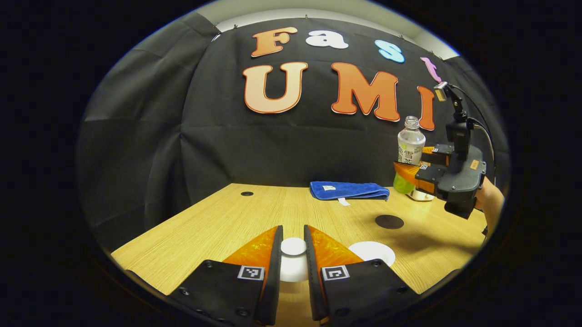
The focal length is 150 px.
Say the depth of the spot at pixel (x=222, y=114). -> 64.4 cm
Say the depth of the spot at pixel (x=388, y=184). -> 67.8 cm
Say the depth of the spot at pixel (x=367, y=109). -> 58.1 cm
Say the depth of the spot at pixel (x=373, y=121). -> 59.7 cm
Say the depth of the spot at pixel (x=206, y=195). -> 70.0 cm
Say the depth of the spot at pixel (x=315, y=64). -> 55.5 cm
